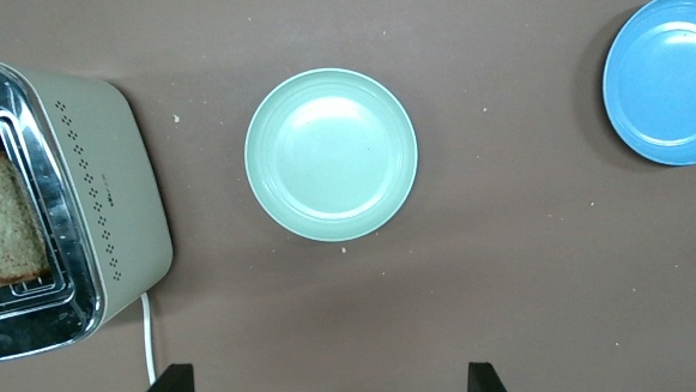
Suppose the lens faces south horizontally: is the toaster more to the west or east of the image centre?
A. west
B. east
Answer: B.
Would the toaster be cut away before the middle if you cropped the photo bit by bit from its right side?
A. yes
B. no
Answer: B.
